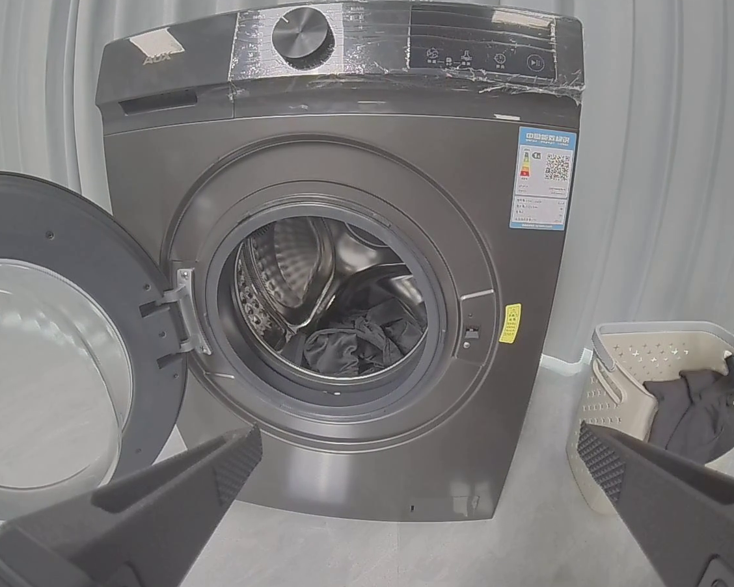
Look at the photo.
For pixel x=589, y=311 and the drum at x=335, y=310, which is farther from the camera? Pixel x=589, y=311.
For pixel x=345, y=326 and pixel x=570, y=316, which is farther from the camera? Pixel x=570, y=316.
For pixel x=466, y=471 and pixel x=436, y=120, which is farther from the camera? Pixel x=466, y=471.
